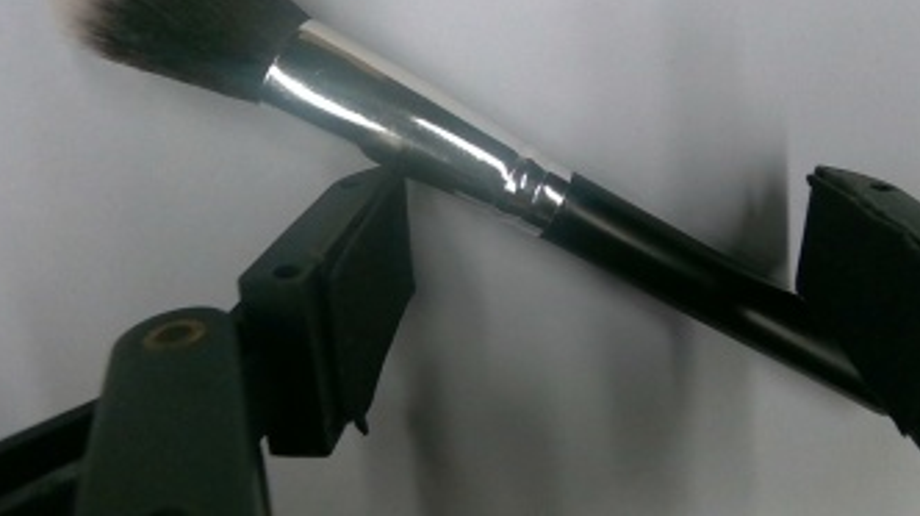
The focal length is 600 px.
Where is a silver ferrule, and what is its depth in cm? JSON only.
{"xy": [331, 81], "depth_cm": 8.8}
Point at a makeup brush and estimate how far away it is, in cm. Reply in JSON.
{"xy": [175, 9], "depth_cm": 8.4}
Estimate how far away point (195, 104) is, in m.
0.097
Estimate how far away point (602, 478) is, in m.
0.115
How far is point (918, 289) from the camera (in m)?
0.069
